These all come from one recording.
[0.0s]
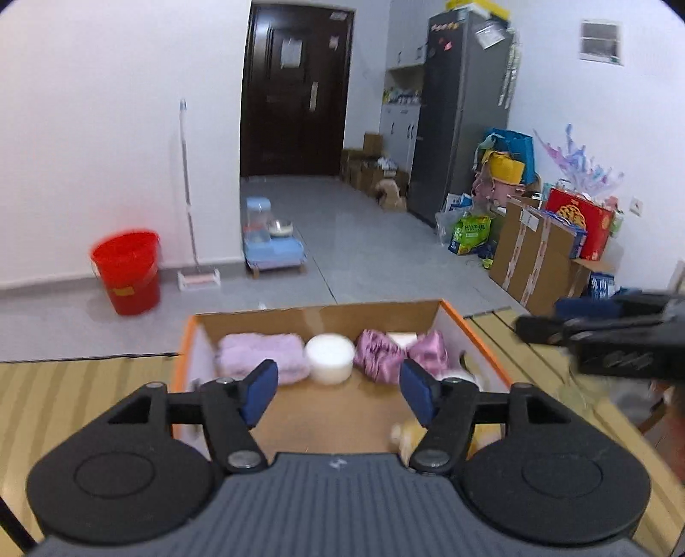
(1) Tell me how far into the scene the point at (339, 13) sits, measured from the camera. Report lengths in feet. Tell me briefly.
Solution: Around 8.5 ft.
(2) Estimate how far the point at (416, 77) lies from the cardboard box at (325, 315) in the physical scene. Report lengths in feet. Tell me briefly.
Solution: Approximately 10.5 ft.
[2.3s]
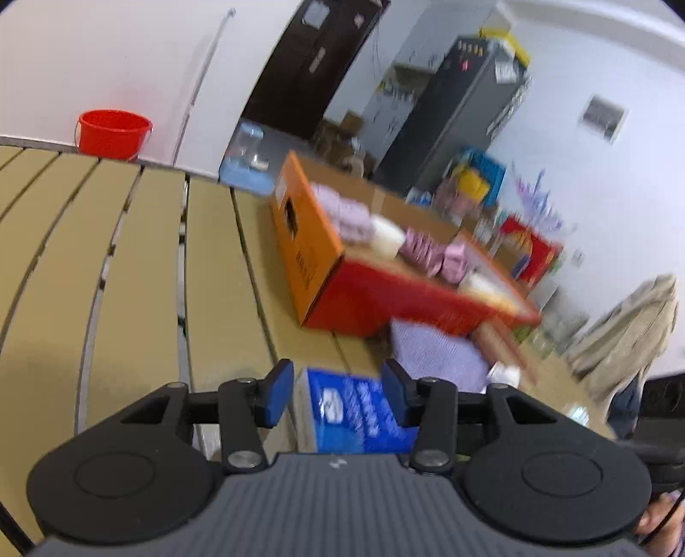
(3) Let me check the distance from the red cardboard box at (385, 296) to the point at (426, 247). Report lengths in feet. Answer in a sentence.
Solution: I'd say 0.7 ft.
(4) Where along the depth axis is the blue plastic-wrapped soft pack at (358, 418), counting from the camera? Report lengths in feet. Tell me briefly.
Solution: Approximately 0.5 ft.
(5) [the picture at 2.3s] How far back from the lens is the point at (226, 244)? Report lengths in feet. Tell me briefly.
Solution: Maybe 0.9 ft.
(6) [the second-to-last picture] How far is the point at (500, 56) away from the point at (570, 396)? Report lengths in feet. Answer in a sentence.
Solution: The distance is about 8.1 ft.
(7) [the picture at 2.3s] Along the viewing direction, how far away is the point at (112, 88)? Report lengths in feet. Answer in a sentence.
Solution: Its depth is about 2.9 ft.
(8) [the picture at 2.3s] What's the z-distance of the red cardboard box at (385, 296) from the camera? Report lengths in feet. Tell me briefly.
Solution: Depth: 0.8 ft.
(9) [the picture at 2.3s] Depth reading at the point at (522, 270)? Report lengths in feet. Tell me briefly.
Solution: Estimated at 5.1 ft.
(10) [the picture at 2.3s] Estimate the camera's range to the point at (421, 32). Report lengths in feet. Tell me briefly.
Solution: Close to 8.9 ft.
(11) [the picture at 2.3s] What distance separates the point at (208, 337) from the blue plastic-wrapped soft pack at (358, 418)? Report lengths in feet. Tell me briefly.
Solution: Approximately 0.3 ft.
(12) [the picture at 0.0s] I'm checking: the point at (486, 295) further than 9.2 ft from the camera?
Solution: nope
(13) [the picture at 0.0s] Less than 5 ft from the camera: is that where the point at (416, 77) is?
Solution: nope
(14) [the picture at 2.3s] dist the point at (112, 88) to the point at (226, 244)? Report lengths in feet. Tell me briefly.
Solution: Approximately 4.3 ft.
